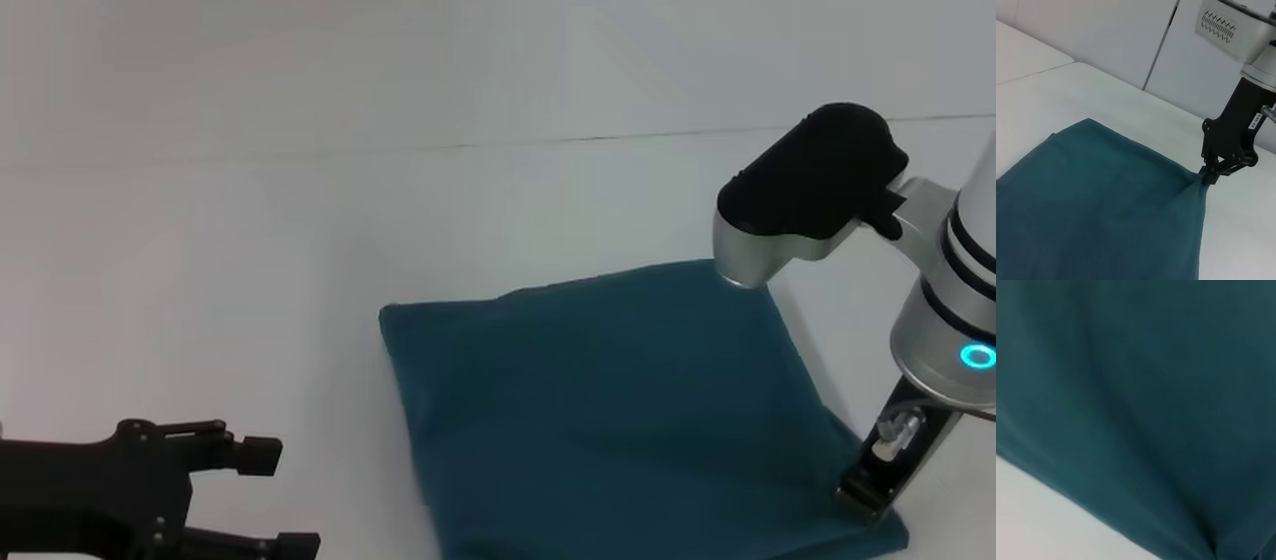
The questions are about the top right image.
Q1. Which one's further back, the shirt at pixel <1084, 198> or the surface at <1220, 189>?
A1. surface at <1220, 189>

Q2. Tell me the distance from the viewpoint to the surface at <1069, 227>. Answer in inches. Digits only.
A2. 15

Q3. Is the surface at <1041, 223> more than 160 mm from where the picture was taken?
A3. yes

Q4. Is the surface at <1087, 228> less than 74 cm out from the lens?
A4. yes

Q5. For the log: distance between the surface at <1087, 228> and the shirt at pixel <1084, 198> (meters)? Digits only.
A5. 0.05

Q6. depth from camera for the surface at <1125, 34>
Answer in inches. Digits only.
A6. 32

